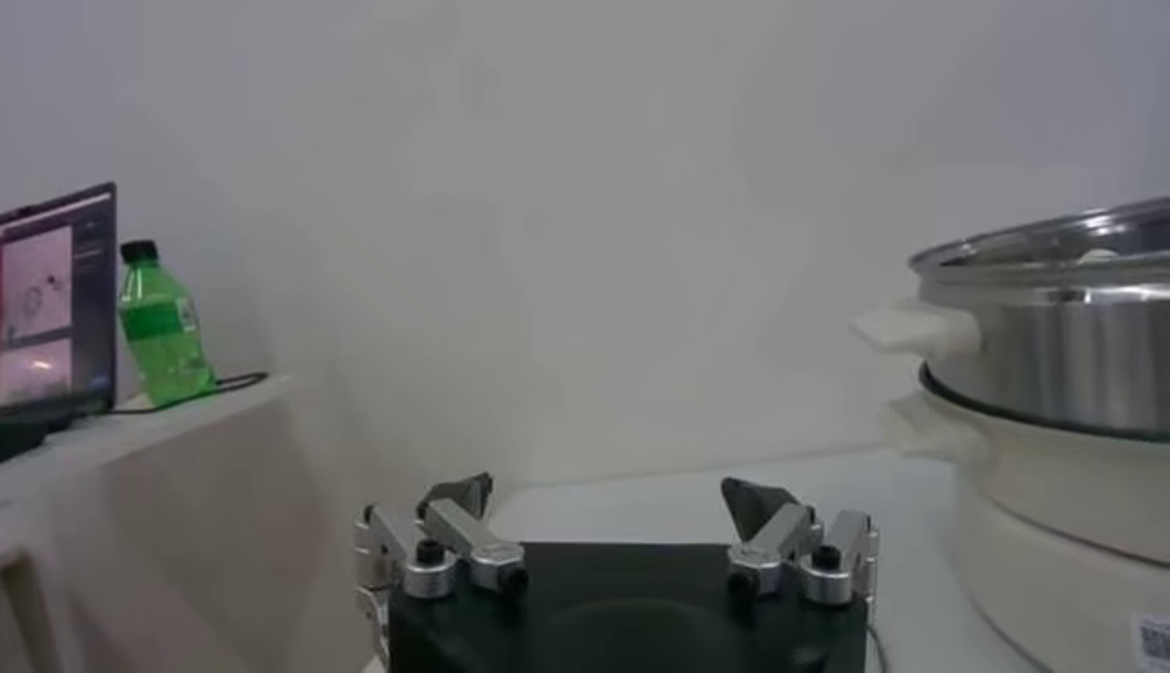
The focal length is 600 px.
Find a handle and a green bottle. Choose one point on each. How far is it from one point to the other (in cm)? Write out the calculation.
Handle: at (920, 328), depth ≈ 31.1 cm
Green bottle: at (159, 322), depth ≈ 59.7 cm
Gap across the image ≈ 60.2 cm
Depth gap = 59.7 - 31.1 = 28.6 cm
Straight-line distance = √(gap across the image² + depth gap²) = √(60.2² + 28.6²) = 66.6 cm
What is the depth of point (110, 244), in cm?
66.6
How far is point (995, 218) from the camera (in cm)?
57.4
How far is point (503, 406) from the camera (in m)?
0.746
